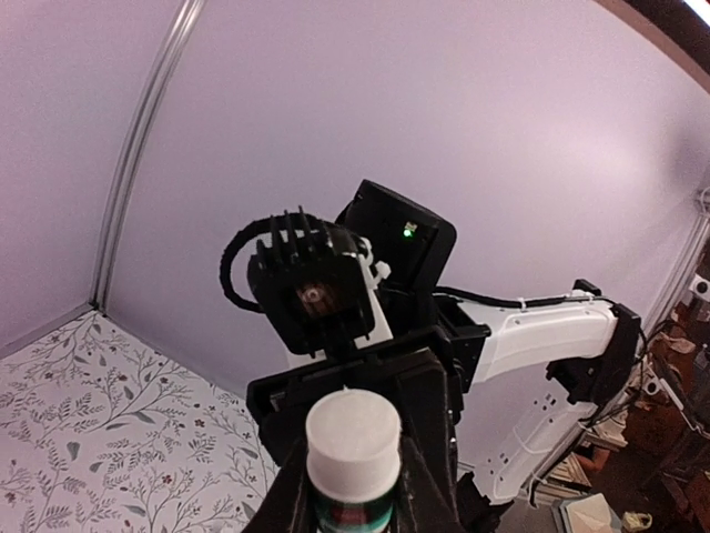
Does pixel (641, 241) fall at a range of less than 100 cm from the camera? Yes
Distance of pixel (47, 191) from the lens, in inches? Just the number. 17.3
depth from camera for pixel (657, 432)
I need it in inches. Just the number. 106.8
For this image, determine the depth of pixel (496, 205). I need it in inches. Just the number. 22.7
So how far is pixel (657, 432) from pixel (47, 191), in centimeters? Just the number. 463.1
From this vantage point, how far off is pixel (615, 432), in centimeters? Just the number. 102.7
